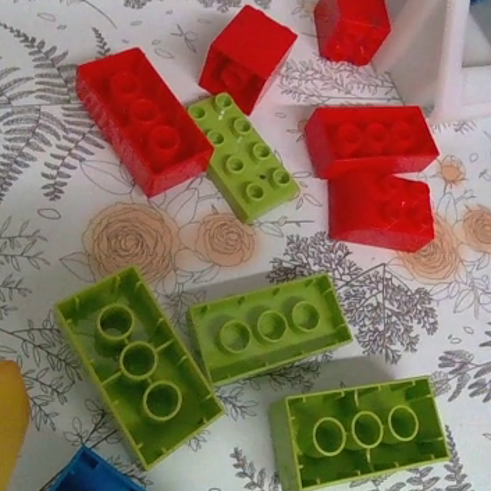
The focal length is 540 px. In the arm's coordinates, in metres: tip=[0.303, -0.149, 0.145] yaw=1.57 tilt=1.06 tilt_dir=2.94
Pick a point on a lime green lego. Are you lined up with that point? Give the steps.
Lime green lego: at (155, 388)
Where the gripper would land, going straight down: (173, 461)
Offset right in the picture: about -0.012 m
Offset up in the picture: about 0.021 m
Picture right, in the arm's axes = (cos(yaw), sin(yaw)) = (cos(1.57), sin(1.57)) = (0.001, 1.000)
Picture up, in the arm's axes = (-sin(yaw), cos(yaw)) = (-1.000, 0.001)
Move = offset right * picture right + offset up * picture up = -0.012 * (0.001, 1.000) + 0.021 * (-1.000, 0.001) = (-0.021, -0.012) m
Target = tip + move = (0.303, -0.149) + (-0.021, -0.012) = (0.282, -0.161) m
Distance to move = sqrt((-0.021)^2 + (-0.012)^2) = 0.024 m
Lined up (within 0.02 m)? 0.024 >= 0.02, so no
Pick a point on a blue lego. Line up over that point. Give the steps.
Blue lego: at (92, 488)
Where the gripper would land, going straight down: (173, 461)
Offset right in the picture: about -0.027 m
Offset up in the picture: about -0.010 m
Picture right, in the arm's axes = (cos(yaw), sin(yaw)) = (cos(1.57), sin(1.57)) = (0.001, 1.000)
Picture up, in the arm's axes = (-sin(yaw), cos(yaw)) = (-1.000, 0.001)
Move = offset right * picture right + offset up * picture up = -0.027 * (0.001, 1.000) + (-0.010) * (-1.000, 0.001) = (0.010, -0.027) m
Target = tip + move = (0.303, -0.149) + (0.010, -0.027) = (0.313, -0.176) m
Distance to move = sqrt(0.010^2 + (-0.027)^2) = 0.029 m
Lined up already (within 0.02 m)? 0.029 >= 0.02, so no
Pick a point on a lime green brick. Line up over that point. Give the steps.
Lime green brick: at (253, 333)
Where the gripper would land, going straight down: (173, 461)
Offset right in the picture: about 0.026 m
Offset up in the picture: about 0.047 m
Picture right, in the arm's axes = (cos(yaw), sin(yaw)) = (cos(1.57), sin(1.57)) = (0.001, 1.000)
Picture up, in the arm's axes = (-sin(yaw), cos(yaw)) = (-1.000, 0.001)
Move = offset right * picture right + offset up * picture up = 0.026 * (0.001, 1.000) + 0.047 * (-1.000, 0.001) = (-0.047, 0.026) m
Target = tip + move = (0.303, -0.149) + (-0.047, 0.026) = (0.256, -0.123) m
Distance to move = sqrt((-0.047)^2 + 0.026^2) = 0.054 m
Lined up already (within 0.02 m)? 0.054 >= 0.02, so no
